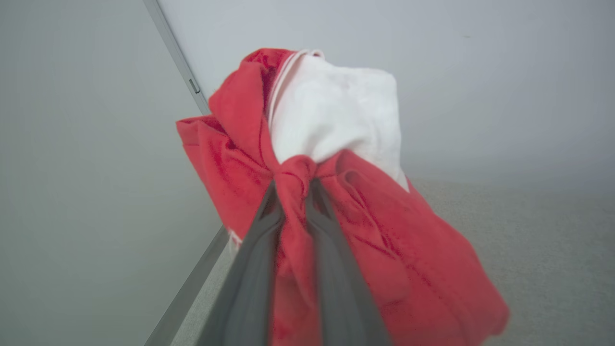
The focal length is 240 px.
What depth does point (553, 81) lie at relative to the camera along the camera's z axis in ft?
1.104

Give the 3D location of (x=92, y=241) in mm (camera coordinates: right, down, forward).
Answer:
(-380, 136, 403)

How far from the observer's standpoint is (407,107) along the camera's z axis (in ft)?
1.456

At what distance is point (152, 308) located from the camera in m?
0.525

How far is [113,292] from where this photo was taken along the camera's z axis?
1.451 feet

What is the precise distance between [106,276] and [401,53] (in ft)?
2.210

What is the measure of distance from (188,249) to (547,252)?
0.692m

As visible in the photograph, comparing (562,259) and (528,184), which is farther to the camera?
(528,184)

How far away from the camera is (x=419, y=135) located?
1.544ft

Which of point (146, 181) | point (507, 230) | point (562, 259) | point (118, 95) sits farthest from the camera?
point (146, 181)

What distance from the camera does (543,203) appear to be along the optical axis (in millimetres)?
307

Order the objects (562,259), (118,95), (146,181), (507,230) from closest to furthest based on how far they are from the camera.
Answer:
(562,259)
(507,230)
(118,95)
(146,181)

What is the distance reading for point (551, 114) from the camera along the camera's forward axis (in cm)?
36.4

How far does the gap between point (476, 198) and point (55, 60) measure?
0.660m

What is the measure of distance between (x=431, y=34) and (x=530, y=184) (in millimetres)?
363

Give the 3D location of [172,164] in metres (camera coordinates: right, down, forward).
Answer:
(-0.303, -0.002, 0.532)

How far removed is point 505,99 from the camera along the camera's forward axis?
0.377m

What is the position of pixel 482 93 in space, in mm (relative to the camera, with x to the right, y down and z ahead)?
(297, -121, 384)

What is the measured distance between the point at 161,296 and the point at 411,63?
0.728 m

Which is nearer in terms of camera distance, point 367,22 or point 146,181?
point 367,22

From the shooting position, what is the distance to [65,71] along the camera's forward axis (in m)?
0.339

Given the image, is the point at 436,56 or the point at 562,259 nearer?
the point at 562,259

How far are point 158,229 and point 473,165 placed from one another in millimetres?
690
